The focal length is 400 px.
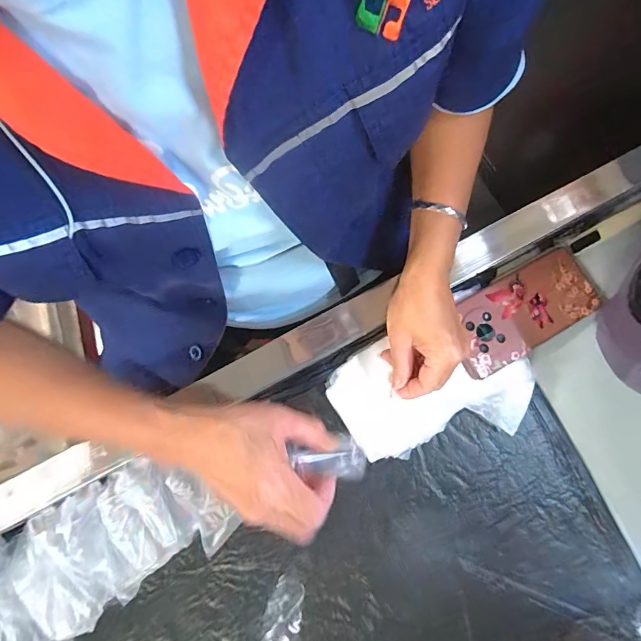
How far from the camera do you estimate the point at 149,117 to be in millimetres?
190

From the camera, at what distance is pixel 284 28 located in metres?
0.17

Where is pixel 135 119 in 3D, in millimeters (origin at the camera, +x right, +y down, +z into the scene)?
(-86, -96, 190)

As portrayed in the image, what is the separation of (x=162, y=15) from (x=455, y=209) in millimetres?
252

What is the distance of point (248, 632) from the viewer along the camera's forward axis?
40.9 cm

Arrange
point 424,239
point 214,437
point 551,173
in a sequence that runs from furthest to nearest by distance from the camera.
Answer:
point 551,173 > point 424,239 > point 214,437

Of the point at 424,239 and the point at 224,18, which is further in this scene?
the point at 424,239

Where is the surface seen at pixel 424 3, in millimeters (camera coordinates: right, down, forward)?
(48, -146, 168)

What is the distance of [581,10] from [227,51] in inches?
24.95

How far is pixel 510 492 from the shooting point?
15.90 inches

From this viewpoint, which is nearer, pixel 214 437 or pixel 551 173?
pixel 214 437

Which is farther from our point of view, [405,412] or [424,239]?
[405,412]

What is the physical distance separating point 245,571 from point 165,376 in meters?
0.21

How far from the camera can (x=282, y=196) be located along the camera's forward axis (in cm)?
24.1

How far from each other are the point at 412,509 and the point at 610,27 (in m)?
0.67

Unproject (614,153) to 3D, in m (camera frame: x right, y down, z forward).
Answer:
(0.448, -0.254, 0.554)

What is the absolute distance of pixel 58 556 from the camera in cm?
38.7

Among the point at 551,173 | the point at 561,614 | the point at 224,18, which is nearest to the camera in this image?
the point at 224,18

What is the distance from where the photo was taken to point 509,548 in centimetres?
39.8

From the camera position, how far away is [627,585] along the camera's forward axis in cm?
38.0

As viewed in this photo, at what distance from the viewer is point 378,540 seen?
0.41m

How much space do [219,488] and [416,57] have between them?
0.971 feet

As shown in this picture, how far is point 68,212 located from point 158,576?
360mm
